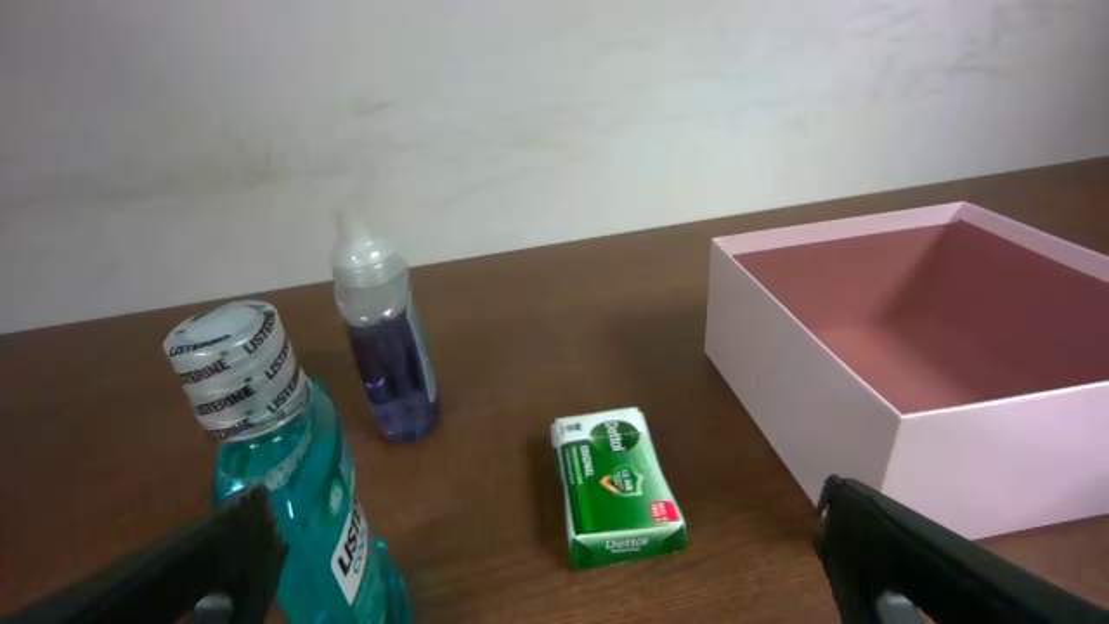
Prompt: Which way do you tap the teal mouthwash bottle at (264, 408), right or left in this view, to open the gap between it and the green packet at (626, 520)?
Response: left

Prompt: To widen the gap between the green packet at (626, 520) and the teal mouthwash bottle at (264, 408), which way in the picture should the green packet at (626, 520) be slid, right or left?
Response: right

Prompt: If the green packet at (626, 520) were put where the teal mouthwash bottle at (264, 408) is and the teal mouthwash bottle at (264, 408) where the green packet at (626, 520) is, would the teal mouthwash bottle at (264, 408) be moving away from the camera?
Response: yes

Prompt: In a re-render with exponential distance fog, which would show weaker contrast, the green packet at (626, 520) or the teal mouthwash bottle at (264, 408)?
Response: the green packet

